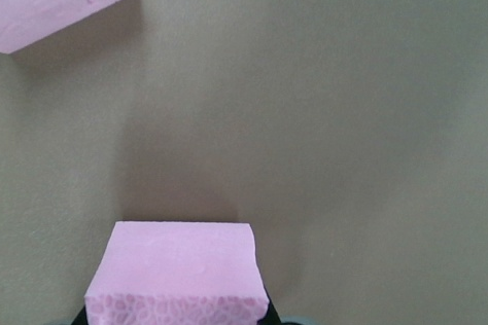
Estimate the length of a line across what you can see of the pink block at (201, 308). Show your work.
Actual span: about 5.5 cm
Edges: (86, 308), (266, 308)
Apparent span = 266 - 86 = 180 px
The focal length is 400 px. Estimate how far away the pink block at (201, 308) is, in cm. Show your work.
Distance = focal length * actual span / apparent span = 400 * 5.5 / 180 = 12.2 cm
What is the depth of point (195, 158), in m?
0.178
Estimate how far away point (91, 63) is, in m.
0.170
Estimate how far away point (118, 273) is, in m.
0.134
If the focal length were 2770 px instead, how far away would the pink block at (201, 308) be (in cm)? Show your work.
Distance = focal length * actual span / apparent span = 2770 * 5.5 / 180 = 84.6 cm
